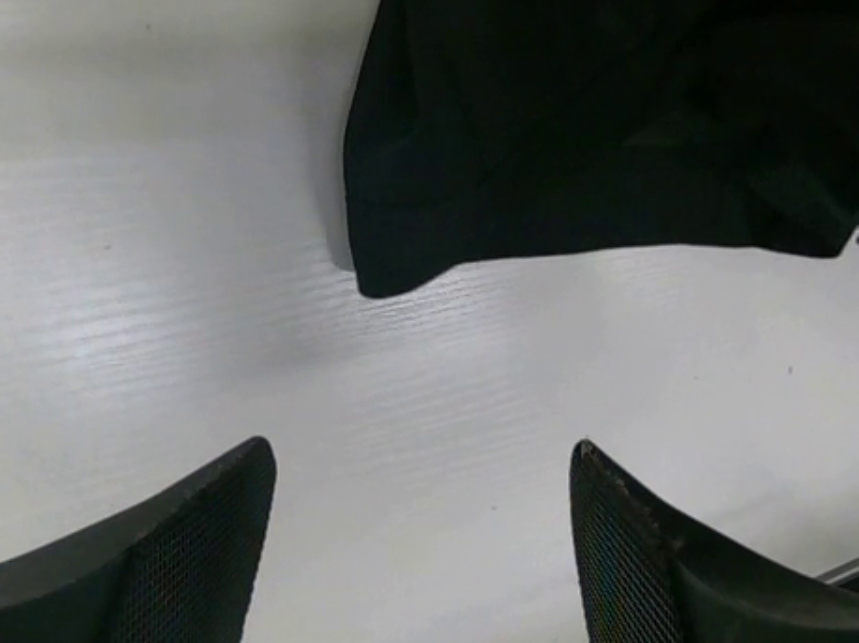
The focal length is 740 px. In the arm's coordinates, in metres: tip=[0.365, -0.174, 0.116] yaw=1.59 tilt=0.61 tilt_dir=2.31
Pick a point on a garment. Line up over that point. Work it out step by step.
Garment: at (586, 79)
Going straight down, the gripper lands at: (276, 279)
Offset right in the picture ≈ 0.098 m
Offset up in the picture ≈ 0.056 m
Picture right, in the arm's axes = (cos(yaw), sin(yaw)) = (cos(1.59), sin(1.59)) = (-0.019, 1.000)
Picture up, in the arm's axes = (-sin(yaw), cos(yaw)) = (-1.000, -0.019)
Move = offset right × picture right + offset up × picture up = 0.098 × (-0.019, 1.000) + 0.056 × (-1.000, -0.019) = (-0.058, 0.097) m
Target = tip + move = (0.365, -0.174) + (-0.058, 0.097) = (0.307, -0.077) m
Length of the move = √((-0.058)² + 0.097²) = 0.113 m
Lined up before moving (within 0.02 m)? 0.113 ≥ 0.02, so no
